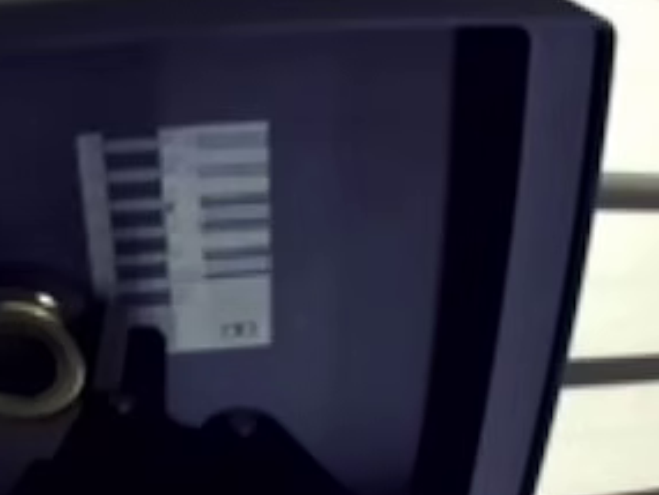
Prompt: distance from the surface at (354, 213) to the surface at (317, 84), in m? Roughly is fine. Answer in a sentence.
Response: distance from the surface at (354, 213) to the surface at (317, 84) is roughly 0.03 m

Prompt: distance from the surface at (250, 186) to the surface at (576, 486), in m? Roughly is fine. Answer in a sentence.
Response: distance from the surface at (250, 186) to the surface at (576, 486) is roughly 0.14 m

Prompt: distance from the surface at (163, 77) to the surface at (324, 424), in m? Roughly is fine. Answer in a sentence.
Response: distance from the surface at (163, 77) to the surface at (324, 424) is roughly 0.09 m

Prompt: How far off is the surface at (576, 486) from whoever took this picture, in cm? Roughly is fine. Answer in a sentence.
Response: The distance from the camera to the surface at (576, 486) is 24 cm.

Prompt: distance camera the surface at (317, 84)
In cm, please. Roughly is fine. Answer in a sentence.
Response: Seen from the camera, the surface at (317, 84) lies at a depth of 16 cm.

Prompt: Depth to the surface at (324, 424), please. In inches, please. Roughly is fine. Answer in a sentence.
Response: Along the camera's viewing axis, the surface at (324, 424) is 8 in out.

